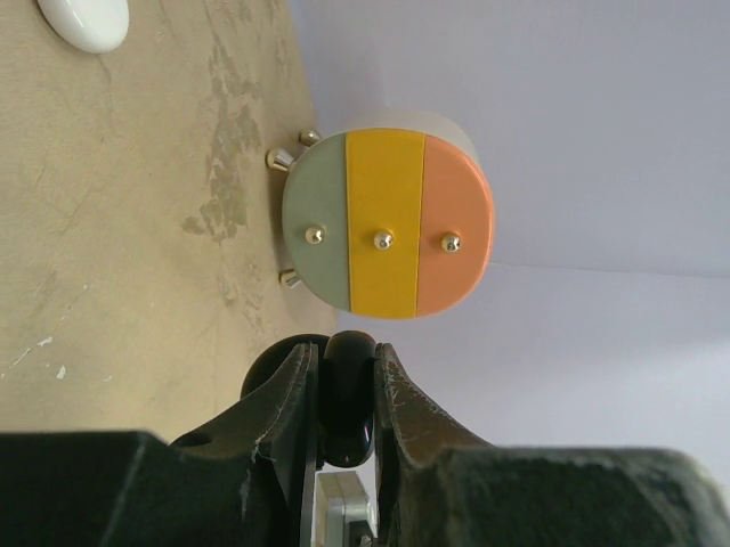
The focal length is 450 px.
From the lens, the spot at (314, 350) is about 13 centimetres away.
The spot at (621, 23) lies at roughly 52 centimetres from the camera.
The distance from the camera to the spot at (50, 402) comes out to 23 centimetres.
